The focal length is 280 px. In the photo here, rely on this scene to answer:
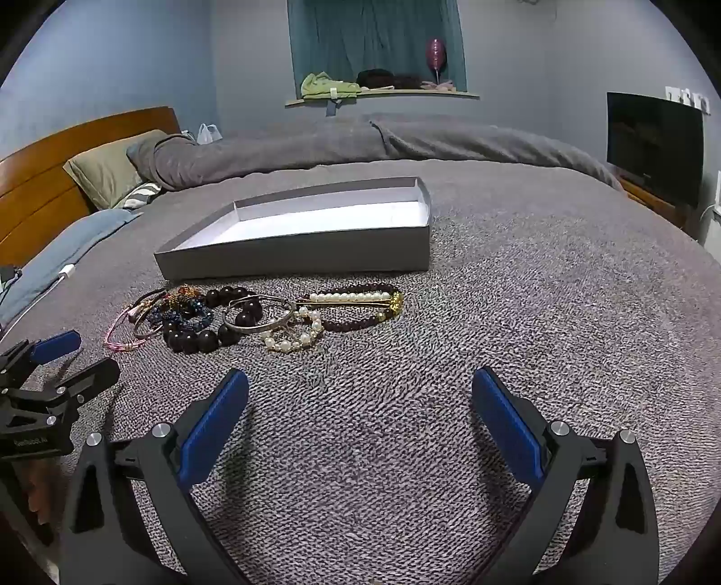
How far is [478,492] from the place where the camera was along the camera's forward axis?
83mm

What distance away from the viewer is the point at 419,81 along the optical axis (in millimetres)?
2042

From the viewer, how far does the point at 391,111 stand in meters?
1.924

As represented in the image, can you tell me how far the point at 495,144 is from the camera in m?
0.639

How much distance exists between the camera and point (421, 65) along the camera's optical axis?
6.681ft

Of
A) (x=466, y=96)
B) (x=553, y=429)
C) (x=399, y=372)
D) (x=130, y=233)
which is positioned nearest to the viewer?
(x=553, y=429)

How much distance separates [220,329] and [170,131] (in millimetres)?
1935

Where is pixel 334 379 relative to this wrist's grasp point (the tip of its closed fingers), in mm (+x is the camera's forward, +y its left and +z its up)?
(2, 13, -5)

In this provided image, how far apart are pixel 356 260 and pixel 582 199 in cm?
46.6

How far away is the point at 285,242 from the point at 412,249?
0.332 ft

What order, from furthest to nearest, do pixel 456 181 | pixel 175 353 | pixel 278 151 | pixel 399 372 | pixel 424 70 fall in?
pixel 424 70 > pixel 278 151 > pixel 456 181 > pixel 175 353 > pixel 399 372

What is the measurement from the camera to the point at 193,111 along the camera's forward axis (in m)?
1.555

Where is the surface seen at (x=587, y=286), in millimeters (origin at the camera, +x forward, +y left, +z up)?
(164, -182, 7)

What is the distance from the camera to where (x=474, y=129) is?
0.659 metres

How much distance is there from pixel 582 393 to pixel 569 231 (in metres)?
0.240

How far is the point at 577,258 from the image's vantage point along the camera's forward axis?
0.202 meters

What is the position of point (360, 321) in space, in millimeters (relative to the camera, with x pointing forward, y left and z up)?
(170, -2, -17)

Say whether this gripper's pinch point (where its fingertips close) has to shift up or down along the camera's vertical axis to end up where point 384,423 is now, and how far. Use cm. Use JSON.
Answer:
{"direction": "down", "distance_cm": 1.9}

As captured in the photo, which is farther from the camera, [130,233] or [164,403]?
[130,233]

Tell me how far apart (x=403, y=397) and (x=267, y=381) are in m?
0.069

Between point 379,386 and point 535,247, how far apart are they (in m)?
0.211

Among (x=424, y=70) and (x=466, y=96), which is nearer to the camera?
(x=466, y=96)

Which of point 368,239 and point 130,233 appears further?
point 130,233

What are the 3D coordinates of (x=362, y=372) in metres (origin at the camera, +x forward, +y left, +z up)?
(0.132, -0.003, -0.038)

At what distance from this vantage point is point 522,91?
1588mm

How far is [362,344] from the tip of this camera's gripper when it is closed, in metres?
0.023

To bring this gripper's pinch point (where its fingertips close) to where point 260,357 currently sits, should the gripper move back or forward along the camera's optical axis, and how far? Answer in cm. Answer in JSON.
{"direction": "forward", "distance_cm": 2.1}
